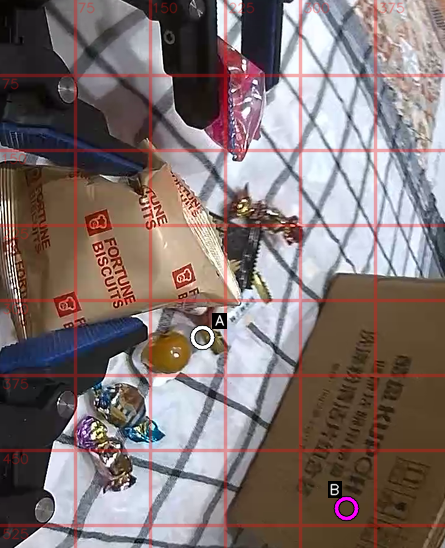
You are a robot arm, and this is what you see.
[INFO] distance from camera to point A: 23 cm
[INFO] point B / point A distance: 15 cm
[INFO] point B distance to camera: 20 cm
